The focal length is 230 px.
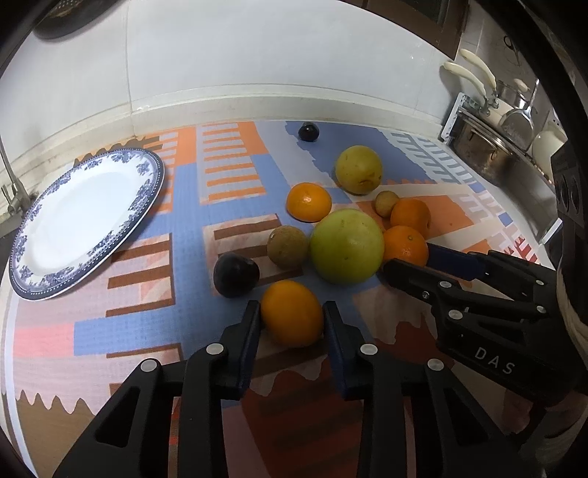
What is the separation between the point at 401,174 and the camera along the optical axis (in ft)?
0.903

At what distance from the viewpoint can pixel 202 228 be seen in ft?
0.543

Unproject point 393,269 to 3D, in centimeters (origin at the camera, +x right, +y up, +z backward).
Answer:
(6.7, -1.3, -13.6)

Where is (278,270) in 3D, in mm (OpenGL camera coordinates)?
(-8, -14, -152)

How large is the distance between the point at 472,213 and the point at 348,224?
0.274 meters

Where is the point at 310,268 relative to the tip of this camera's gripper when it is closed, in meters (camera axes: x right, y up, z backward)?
(0.014, 0.021, -0.025)

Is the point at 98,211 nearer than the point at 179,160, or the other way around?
the point at 98,211

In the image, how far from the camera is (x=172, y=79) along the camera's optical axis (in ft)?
0.759

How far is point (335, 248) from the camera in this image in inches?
5.02

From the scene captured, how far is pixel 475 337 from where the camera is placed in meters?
0.060

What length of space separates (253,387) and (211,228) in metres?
0.118

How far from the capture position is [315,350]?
12.0 cm

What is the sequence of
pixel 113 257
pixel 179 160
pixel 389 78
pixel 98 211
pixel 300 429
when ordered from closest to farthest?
pixel 300 429
pixel 113 257
pixel 98 211
pixel 179 160
pixel 389 78

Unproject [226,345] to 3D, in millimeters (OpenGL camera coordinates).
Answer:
(-26, -39, -83)

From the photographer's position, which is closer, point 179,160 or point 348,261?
point 348,261

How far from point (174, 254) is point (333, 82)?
1.279 feet

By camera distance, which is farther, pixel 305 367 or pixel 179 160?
pixel 179 160

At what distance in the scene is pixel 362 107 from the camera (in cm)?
36.6

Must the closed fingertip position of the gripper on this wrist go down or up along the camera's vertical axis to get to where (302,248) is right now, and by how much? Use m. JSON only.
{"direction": "up", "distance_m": 0.036}

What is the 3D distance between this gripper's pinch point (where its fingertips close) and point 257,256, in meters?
0.046

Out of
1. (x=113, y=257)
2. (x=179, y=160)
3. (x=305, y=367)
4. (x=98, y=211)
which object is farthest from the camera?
(x=179, y=160)

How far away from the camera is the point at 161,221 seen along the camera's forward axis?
0.165m

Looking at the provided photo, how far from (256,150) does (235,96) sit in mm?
131

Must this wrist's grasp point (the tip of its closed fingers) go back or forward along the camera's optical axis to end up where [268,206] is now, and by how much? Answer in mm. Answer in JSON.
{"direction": "forward", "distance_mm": 61}

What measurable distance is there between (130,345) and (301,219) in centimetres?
15.3

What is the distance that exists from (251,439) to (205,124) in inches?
14.32

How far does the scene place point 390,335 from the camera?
0.428 ft
